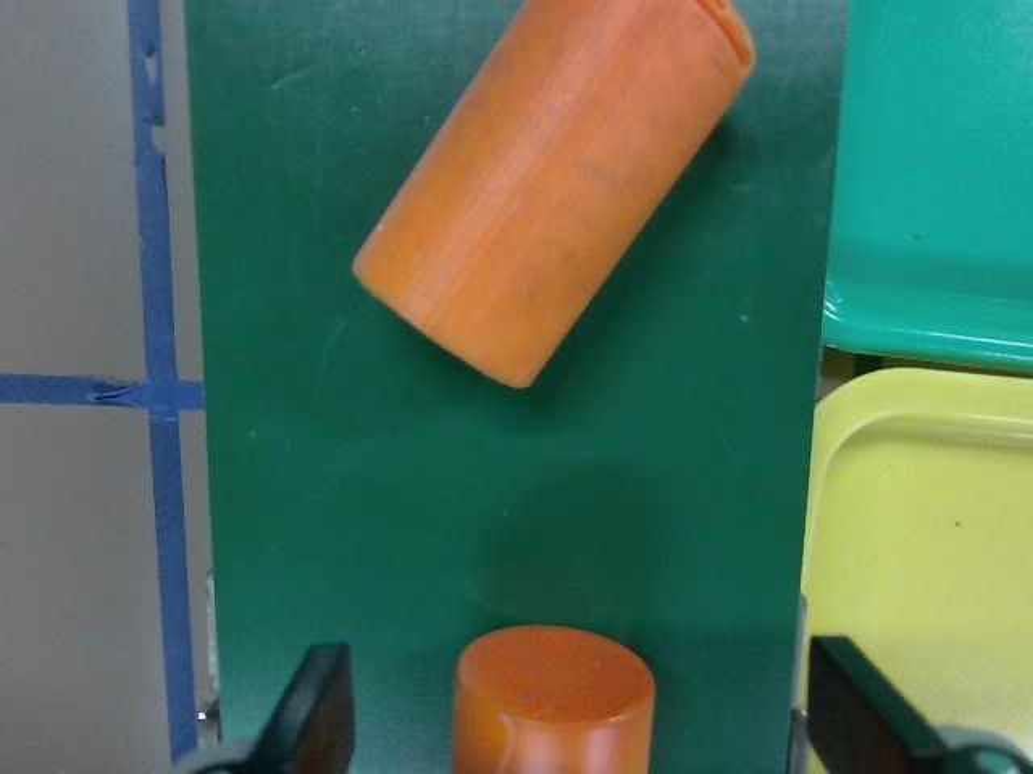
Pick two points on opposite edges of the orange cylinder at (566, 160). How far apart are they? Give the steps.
Physical size ≈ 4.3 cm
Opposite edges: (468, 90), (648, 219)
Apparent size = √((648 − 468)² + (219 − 90)²) = 221 px
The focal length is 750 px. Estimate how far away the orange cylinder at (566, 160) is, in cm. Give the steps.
Depth = focal length × physical size / apparent size = 750 × 4.3 / 221 = 14.6 cm
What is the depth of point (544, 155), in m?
0.135
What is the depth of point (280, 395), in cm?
18.1
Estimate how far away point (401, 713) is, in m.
0.195
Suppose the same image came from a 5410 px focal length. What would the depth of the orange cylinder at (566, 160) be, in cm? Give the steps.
Depth = focal length × physical size / apparent size = 5410 × 4.3 / 221 = 105.3 cm
